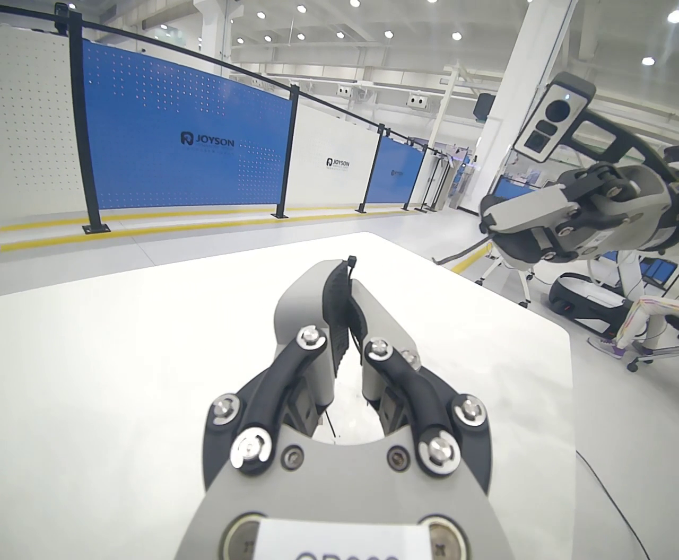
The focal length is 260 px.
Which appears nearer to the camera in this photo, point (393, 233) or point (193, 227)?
point (193, 227)

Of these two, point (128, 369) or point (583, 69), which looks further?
point (583, 69)

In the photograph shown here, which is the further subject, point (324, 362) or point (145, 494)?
point (145, 494)

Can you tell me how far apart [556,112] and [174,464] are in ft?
1.363

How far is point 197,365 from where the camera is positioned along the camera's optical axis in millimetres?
268

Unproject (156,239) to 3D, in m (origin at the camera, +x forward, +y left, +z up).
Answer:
(1.650, 1.253, 0.276)

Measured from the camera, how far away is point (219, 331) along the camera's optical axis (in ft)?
1.045

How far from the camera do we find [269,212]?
2.560 m

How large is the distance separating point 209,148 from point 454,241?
2.819 m

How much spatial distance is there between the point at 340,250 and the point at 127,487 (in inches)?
20.96

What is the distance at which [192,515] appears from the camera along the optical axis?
16.3 cm

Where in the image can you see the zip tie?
[349,261]

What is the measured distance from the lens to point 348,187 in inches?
124.54

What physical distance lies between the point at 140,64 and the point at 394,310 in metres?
1.954

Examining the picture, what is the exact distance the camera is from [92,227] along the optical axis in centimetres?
142.3

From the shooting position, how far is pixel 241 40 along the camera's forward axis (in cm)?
465.0

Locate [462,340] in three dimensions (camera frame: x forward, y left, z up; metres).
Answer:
(0.415, -0.197, -0.098)

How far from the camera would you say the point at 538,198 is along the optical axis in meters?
0.156
